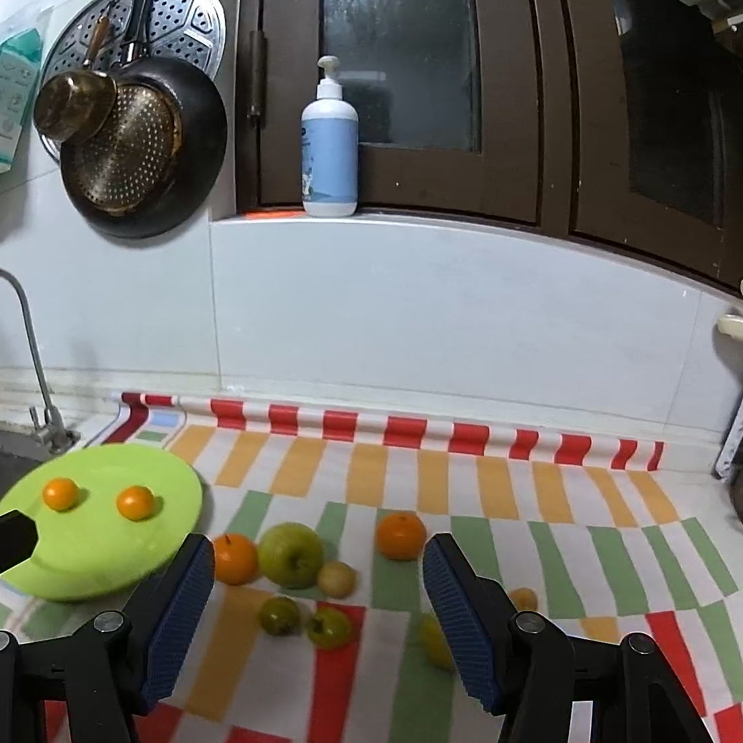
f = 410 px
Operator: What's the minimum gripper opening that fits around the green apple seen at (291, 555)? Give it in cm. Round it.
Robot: 5 cm
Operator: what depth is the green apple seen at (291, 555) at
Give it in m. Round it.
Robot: 0.28 m
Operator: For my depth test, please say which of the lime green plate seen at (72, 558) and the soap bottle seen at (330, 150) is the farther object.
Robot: the soap bottle
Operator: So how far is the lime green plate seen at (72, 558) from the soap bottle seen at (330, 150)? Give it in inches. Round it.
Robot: 18 in
